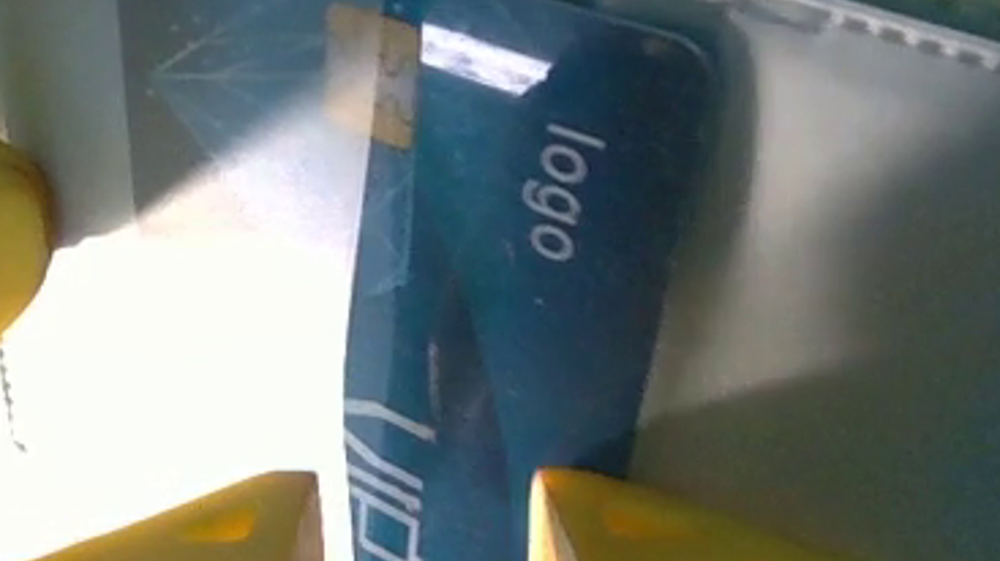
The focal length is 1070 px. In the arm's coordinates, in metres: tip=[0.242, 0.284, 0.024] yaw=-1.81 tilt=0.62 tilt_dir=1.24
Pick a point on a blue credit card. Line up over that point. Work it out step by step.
Blue credit card: at (529, 123)
Spot straight below the gripper: (467, 480)
Error right in the picture: about 0.005 m
Error up in the picture: about 0.037 m
Picture right, in the arm's axes = (cos(yaw), sin(yaw)) = (cos(-1.81), sin(-1.81)) = (-0.237, -0.972)
Picture up, in the arm's axes = (-sin(yaw), cos(yaw)) = (0.972, -0.237)
Move = error right * picture right + error up * picture up = 0.005 * (-0.237, -0.972) + 0.037 * (0.972, -0.237) = (0.035, -0.014) m
Goal = tip + move = (0.242, 0.284) + (0.035, -0.014) = (0.277, 0.270) m
Length of the move = sqrt(0.035^2 + (-0.014)^2) = 0.038 m
Lined up to begin with (within 0.02 m)? 0.038 >= 0.02, so no
